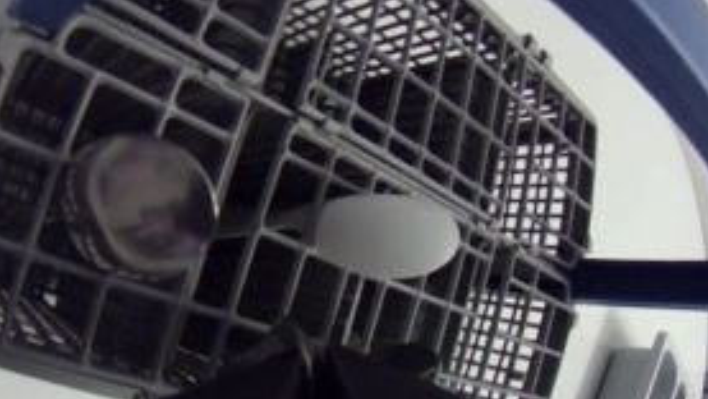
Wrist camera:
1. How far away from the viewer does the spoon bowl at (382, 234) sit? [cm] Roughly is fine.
13 cm
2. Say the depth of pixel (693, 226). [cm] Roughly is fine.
71 cm
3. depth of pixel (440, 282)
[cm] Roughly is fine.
18 cm
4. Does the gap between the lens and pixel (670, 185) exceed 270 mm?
yes
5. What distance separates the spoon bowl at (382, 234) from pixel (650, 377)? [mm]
454 mm
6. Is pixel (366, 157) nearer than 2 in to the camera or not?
no
